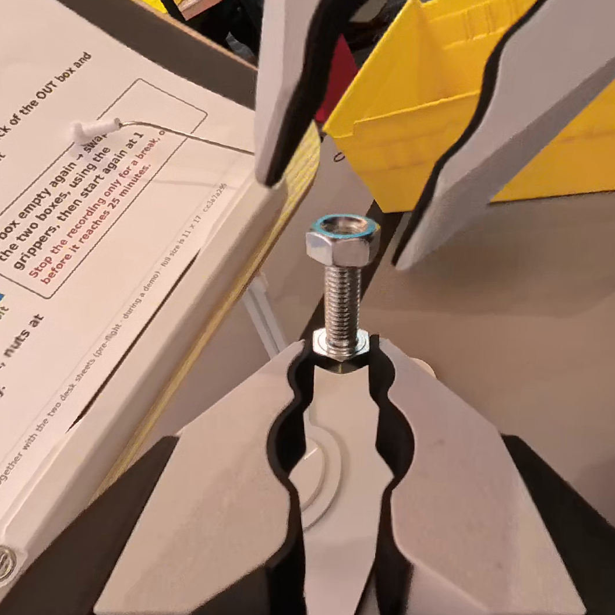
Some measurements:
is the spot at pixel x=505, y=162 behind the spot at pixel x=220, y=544 depth-wise
(yes/no)
Yes.

How far does the blue-ringed hex nut at x=344, y=239 sit from the threaded steel bolt at x=338, y=311 (cm)? Answer in a sentence.
The 3D distance between the threaded steel bolt at x=338, y=311 and the blue-ringed hex nut at x=344, y=239 comes to 2.0 centimeters.

Next, the distance between the spot at pixel x=124, y=448 and the spot at pixel x=505, y=162. In cm, please. Answer in a sentence.
The segment joining the spot at pixel x=124, y=448 and the spot at pixel x=505, y=162 has a length of 16.3 centimeters.

